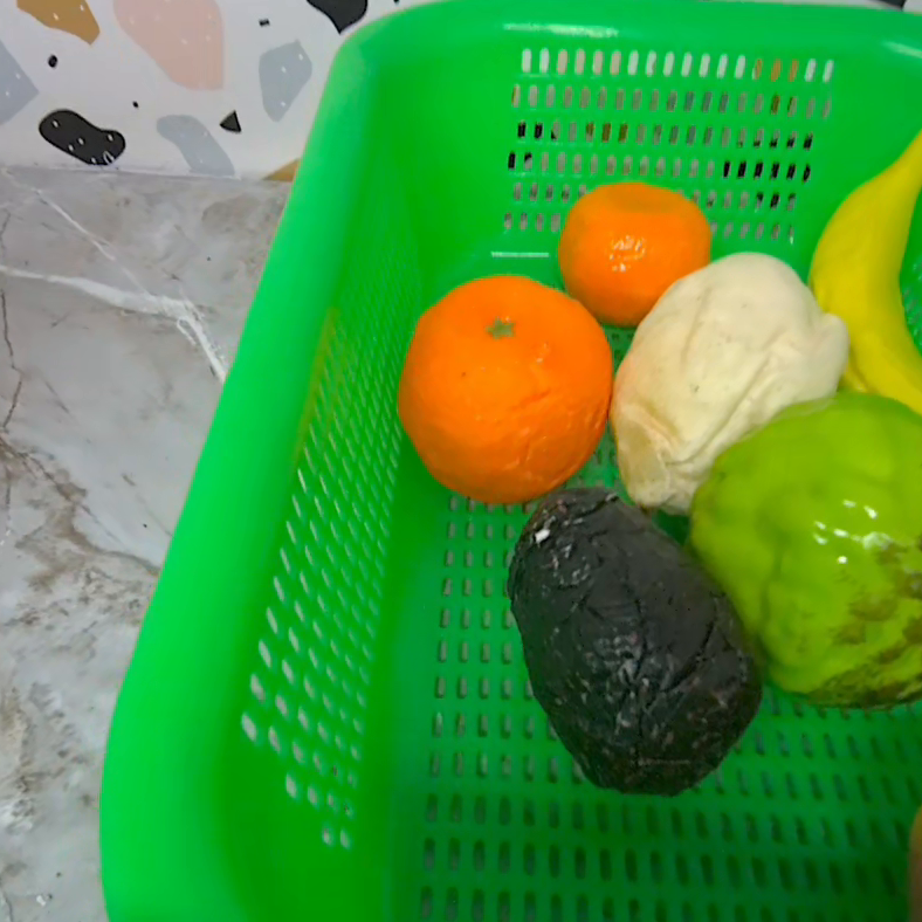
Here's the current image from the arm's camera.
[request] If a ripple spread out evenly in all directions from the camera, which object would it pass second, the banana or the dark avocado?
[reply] The banana
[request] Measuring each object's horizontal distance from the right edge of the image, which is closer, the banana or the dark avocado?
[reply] The banana
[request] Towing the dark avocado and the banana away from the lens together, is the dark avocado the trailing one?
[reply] Yes
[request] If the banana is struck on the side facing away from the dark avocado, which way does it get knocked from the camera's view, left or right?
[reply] Left
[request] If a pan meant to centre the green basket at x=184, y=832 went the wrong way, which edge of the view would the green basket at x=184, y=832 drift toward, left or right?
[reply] Left
